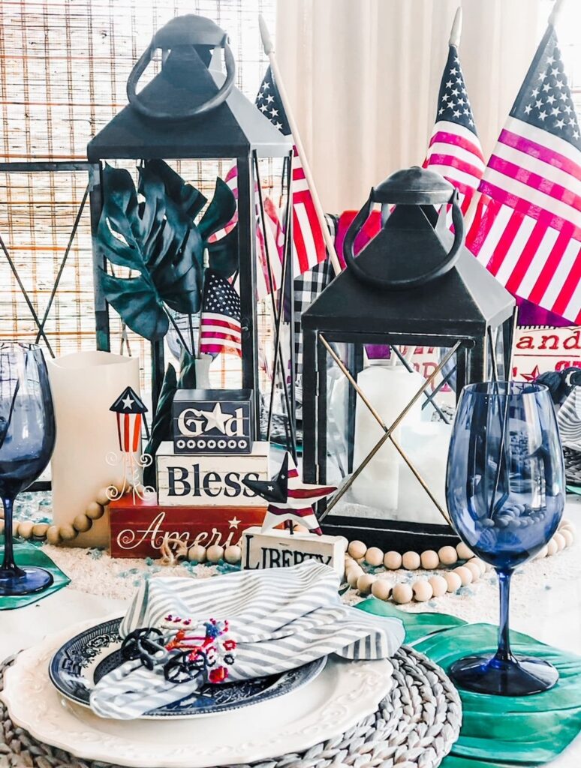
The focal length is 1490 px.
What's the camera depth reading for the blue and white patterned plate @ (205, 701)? Approx. 1.03 m
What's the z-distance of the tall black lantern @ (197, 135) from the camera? Approx. 1.49 m
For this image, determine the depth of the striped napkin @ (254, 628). Approx. 1.09 m
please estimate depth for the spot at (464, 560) Approx. 1.41 m
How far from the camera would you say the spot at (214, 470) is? Approx. 1.45 m
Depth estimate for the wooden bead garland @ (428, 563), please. Approx. 1.38 m
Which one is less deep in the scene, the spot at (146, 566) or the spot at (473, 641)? The spot at (473, 641)
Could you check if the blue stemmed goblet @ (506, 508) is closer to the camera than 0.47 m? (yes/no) No
